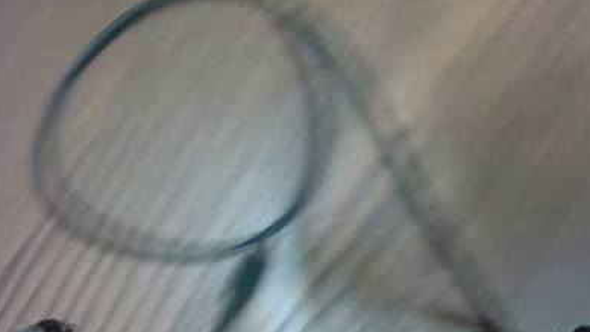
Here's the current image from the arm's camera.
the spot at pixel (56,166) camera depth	25.4 centimetres
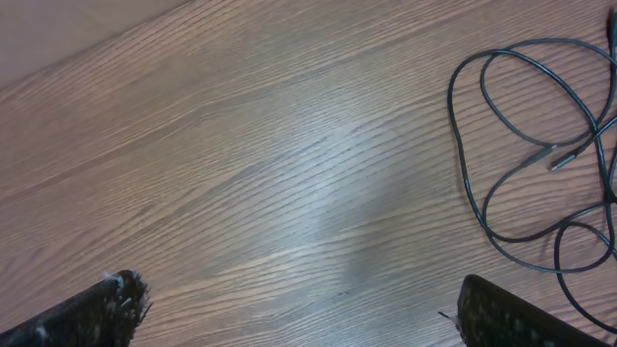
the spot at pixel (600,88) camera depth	37.5 centimetres
